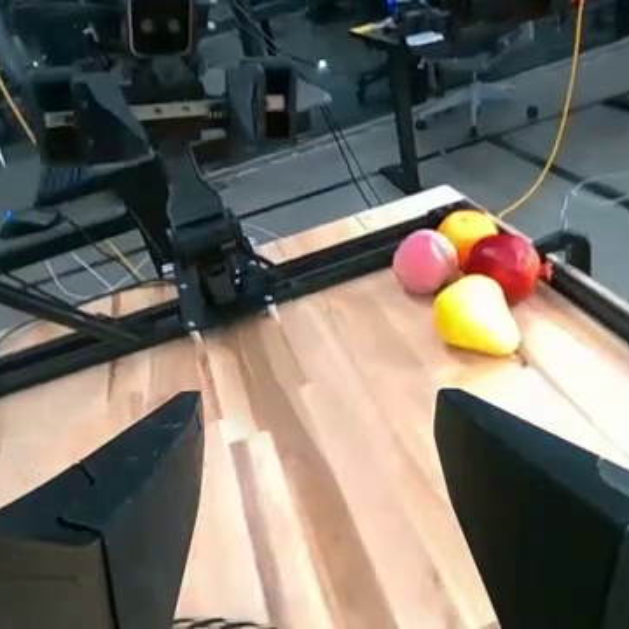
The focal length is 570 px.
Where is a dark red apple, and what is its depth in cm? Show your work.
Pixel: (502, 259)
Edge pixels: (475, 242), (534, 283)
Span in pixels = sqrt((534 - 475)^2 + (283 - 242)^2) = 72 px
Actual span ≈ 7.8 cm
Depth = focal length * actual span / span in pixels = 570 * 7.8 / 72 = 61.8 cm
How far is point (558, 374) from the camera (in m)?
0.55
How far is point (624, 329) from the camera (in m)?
0.57
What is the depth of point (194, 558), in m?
0.48
